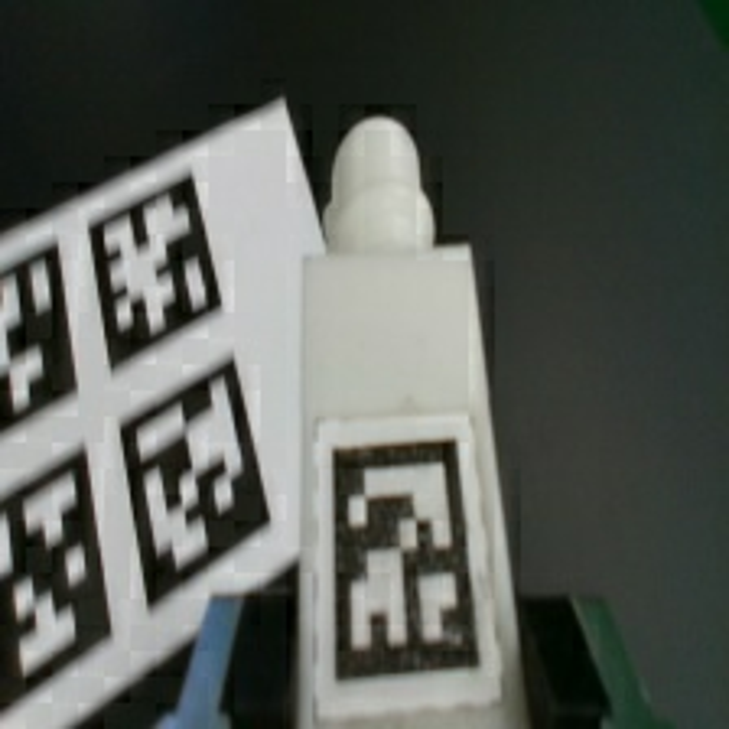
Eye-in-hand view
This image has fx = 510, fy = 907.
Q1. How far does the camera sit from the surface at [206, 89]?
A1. I'd estimate 261 millimetres.

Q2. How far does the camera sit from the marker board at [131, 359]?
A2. I'd estimate 218 millimetres.

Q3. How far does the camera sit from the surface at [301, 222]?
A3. I'd estimate 244 millimetres.

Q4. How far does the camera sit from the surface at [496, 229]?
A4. I'd estimate 253 millimetres.

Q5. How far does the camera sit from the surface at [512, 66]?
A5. I'd estimate 283 millimetres.

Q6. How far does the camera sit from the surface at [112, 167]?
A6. I'd estimate 244 millimetres.

